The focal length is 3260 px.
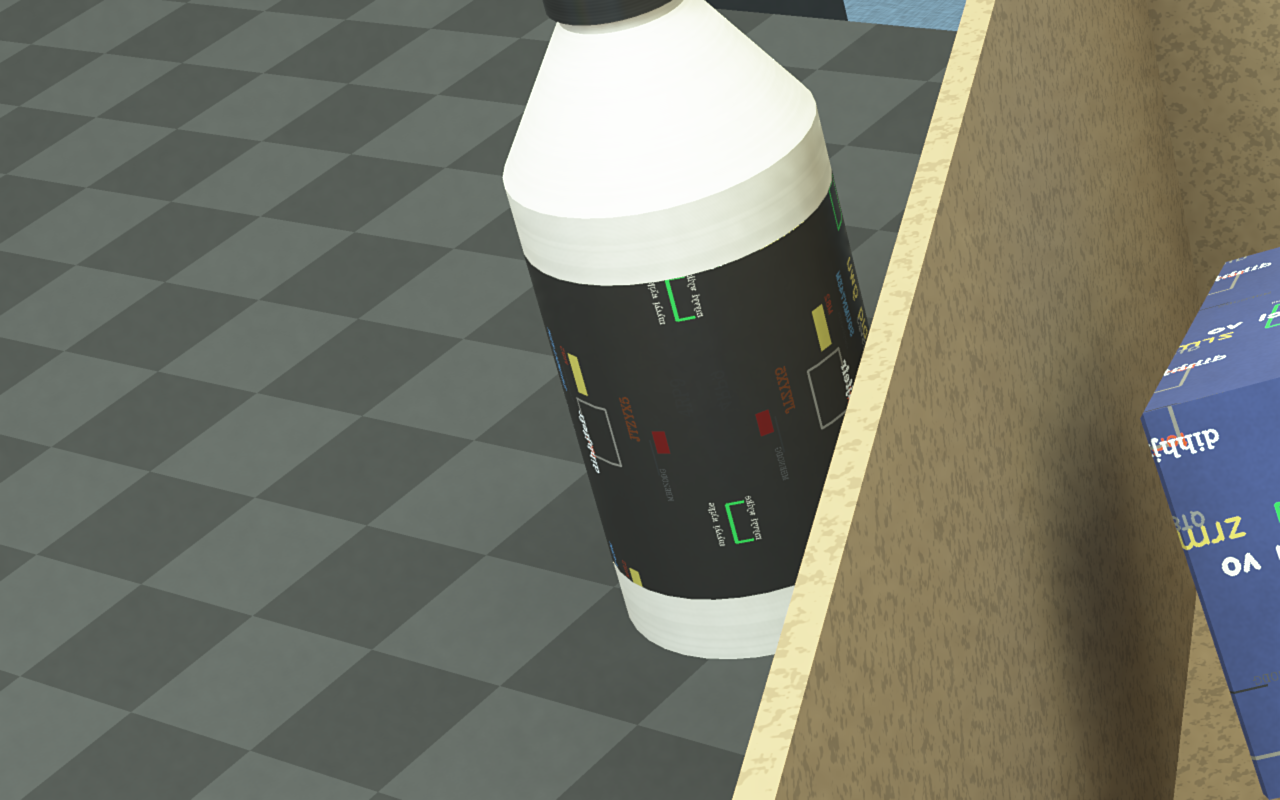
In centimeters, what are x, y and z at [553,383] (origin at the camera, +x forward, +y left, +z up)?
(79.7, 2.1, 0.4)

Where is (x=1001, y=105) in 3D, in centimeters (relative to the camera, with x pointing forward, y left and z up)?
(49.8, -5.5, 4.5)

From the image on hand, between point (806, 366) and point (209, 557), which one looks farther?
point (209, 557)

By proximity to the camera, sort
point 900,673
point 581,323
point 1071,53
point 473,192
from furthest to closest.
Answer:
point 473,192
point 581,323
point 1071,53
point 900,673

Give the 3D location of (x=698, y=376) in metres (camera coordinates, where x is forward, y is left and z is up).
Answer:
(0.639, -0.011, 0.005)

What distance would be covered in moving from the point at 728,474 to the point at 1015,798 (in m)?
0.201

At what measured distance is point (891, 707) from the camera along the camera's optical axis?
0.390m

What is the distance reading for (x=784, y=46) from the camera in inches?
37.11

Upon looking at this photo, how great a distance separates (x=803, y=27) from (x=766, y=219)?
13.04 inches

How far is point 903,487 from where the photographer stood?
408mm

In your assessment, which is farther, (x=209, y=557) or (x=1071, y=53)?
(x=209, y=557)

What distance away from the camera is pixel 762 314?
25.04 inches

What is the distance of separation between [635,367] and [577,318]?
0.59 inches

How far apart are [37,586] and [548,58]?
0.214 meters

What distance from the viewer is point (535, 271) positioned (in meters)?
0.649

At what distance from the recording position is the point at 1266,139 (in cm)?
67.5

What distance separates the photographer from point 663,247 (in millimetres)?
626

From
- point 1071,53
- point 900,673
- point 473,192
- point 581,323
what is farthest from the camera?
point 473,192

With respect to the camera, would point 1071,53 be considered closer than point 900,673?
No

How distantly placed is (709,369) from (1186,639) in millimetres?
106

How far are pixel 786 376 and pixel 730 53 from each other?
0.065 meters

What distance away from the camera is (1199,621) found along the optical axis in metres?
0.639

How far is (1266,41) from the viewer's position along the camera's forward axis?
0.663m
